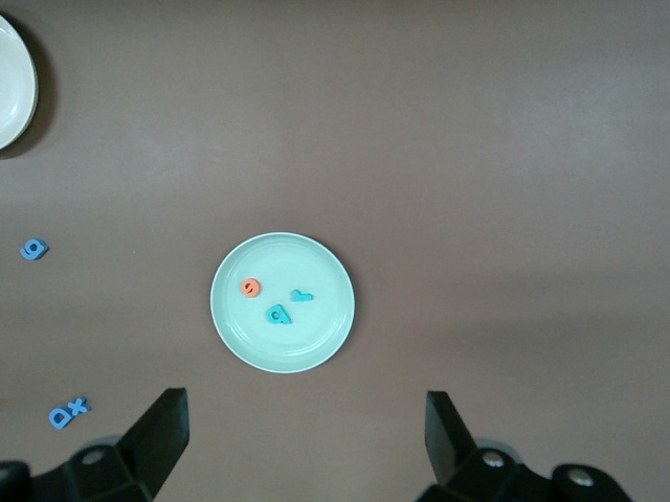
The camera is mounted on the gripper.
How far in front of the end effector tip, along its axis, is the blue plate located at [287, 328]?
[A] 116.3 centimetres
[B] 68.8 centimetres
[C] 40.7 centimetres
[C] 40.7 centimetres
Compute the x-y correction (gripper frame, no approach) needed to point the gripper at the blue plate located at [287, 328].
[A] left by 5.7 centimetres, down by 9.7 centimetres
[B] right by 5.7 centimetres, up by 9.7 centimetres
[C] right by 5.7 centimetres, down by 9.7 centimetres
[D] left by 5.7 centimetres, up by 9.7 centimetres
[A] left by 5.7 centimetres, down by 9.7 centimetres
